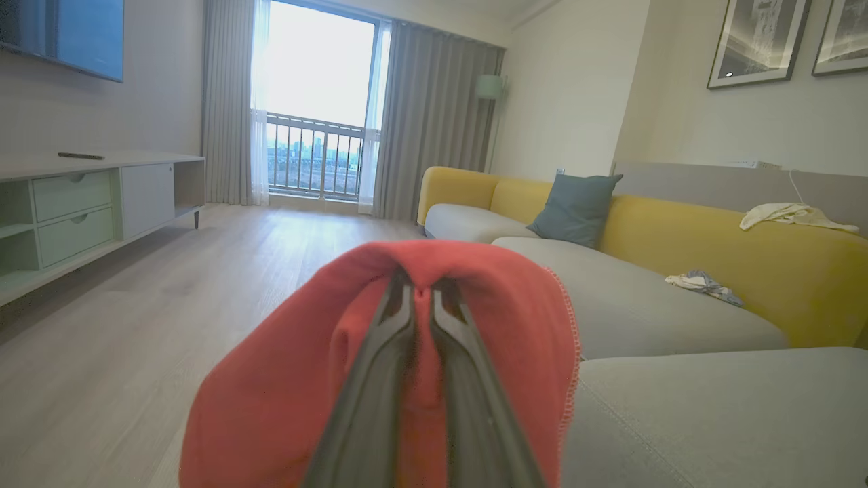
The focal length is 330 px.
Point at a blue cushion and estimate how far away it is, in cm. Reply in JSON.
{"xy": [572, 207], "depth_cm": 186.7}
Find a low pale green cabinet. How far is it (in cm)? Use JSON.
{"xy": [81, 204], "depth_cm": 110.6}
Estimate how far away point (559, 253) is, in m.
1.521
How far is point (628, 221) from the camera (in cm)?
164.2
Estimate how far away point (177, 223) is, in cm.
227.9
